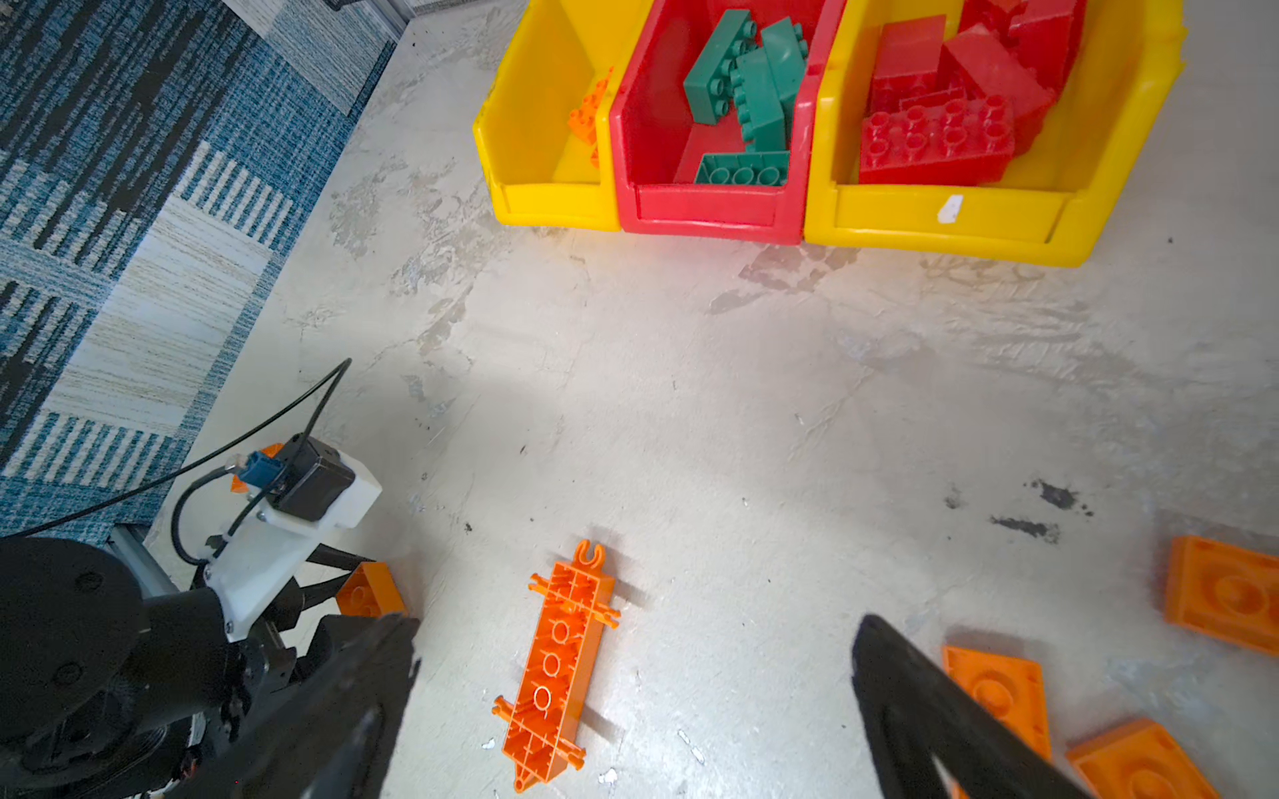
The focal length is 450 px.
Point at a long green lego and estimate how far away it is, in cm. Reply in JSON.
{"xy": [761, 118], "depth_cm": 27.9}
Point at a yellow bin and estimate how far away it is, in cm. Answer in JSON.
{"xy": [1036, 218], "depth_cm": 19.7}
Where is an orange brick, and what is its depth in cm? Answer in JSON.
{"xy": [1134, 761], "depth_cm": 15.9}
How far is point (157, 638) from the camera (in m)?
0.210
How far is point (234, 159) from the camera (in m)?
0.555
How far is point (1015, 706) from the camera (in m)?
0.175
